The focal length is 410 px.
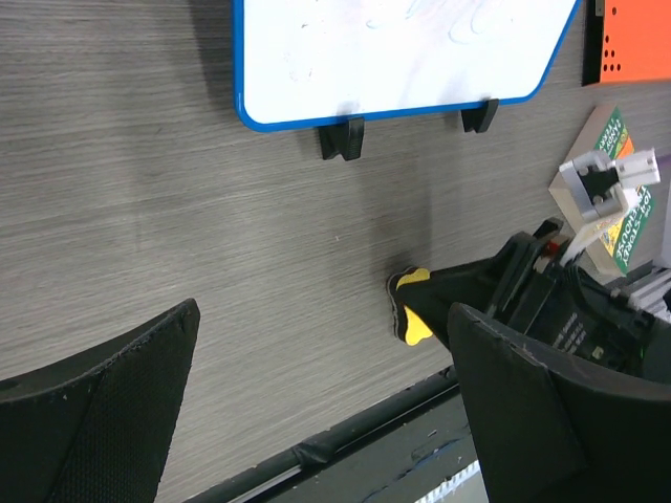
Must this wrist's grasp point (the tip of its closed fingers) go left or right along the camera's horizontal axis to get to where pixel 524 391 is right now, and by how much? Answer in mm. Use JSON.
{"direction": "right", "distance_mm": 45}

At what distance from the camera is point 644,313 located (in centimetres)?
26.2

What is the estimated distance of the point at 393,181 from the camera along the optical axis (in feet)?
1.20

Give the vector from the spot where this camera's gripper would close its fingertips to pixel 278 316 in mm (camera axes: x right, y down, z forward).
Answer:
(-43, 32, 181)

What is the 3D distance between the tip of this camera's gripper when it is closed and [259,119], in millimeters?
153

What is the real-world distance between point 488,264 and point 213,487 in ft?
0.91

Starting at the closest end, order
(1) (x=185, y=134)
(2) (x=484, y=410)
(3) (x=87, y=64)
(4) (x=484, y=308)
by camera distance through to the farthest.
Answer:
(2) (x=484, y=410) < (3) (x=87, y=64) < (1) (x=185, y=134) < (4) (x=484, y=308)

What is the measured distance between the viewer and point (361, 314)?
375 mm

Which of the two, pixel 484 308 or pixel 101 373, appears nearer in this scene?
pixel 101 373

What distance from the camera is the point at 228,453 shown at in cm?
33.0

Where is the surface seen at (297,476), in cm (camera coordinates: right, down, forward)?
(-3.6, 20.6, 37.9)

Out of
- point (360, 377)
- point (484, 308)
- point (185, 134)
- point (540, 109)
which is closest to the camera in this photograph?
point (185, 134)

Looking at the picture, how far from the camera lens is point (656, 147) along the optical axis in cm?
61.5

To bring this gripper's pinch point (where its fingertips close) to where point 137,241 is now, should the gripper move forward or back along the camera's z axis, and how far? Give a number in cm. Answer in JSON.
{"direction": "forward", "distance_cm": 11.6}

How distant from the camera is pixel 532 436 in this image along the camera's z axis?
0.09 m

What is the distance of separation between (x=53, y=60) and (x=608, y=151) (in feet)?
1.84

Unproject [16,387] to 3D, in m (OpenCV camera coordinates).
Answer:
(-0.057, 0.024, 0.072)

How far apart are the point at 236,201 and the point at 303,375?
0.525ft

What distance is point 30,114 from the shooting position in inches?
8.86

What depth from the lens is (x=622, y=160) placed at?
0.793ft

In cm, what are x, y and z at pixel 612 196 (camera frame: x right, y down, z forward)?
(16.7, -3.5, 24.6)

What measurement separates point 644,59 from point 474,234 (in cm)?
33.5

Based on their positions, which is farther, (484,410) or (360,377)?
(360,377)

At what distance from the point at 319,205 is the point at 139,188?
131 mm

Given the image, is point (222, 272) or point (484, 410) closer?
point (484, 410)

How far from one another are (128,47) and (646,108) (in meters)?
0.66

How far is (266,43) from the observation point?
229 millimetres
